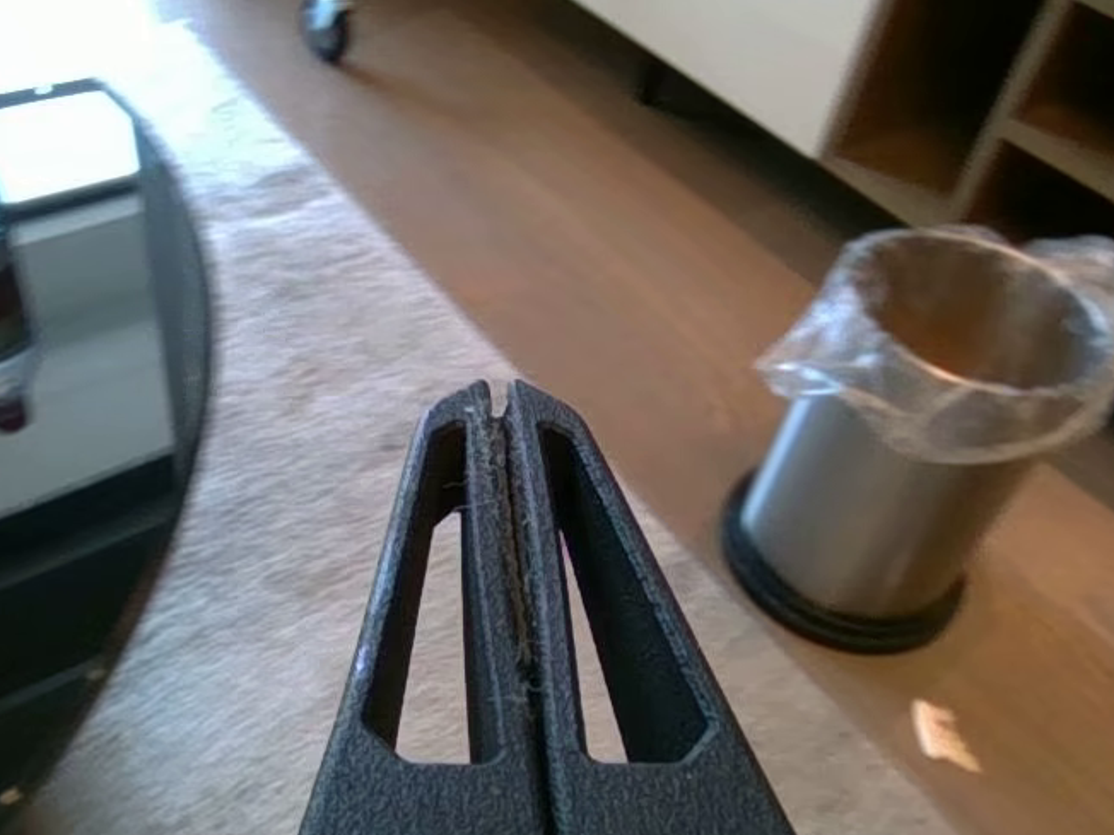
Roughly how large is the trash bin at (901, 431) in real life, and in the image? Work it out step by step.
Physical size ≈ 37.5 cm
Edges: (765, 609), (1046, 243)
Size in pixels = √((1046 − 765)² + (609 − 243)²) = 461 px
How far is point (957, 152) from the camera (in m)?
1.308
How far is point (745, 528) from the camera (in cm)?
104.3
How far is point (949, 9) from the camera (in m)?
1.226
